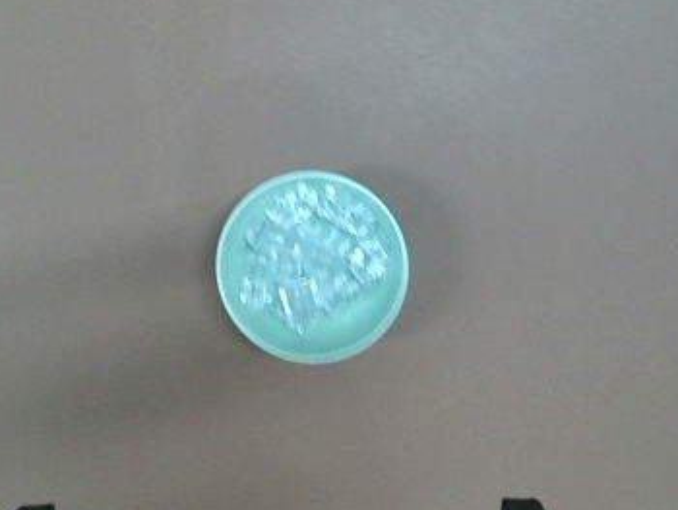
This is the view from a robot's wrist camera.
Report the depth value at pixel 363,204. 53.9 cm
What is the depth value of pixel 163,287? 58.0 cm
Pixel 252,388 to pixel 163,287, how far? 10.5 cm
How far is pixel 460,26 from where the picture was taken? 54.6 cm
